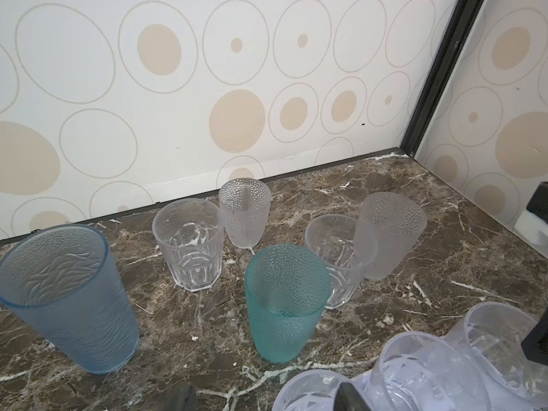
To close the gap between the teal tumbler near (279, 333) and the frosted tumbler near (57, 279) by moving only the teal tumbler near (279, 333), which way should the arm slide it in the image, right or left?
A. left
B. right
A
Is it wrong to say the teal tumbler near (279, 333) isn't to the left of the frosted tumbler near (57, 279)?
A. yes
B. no
B
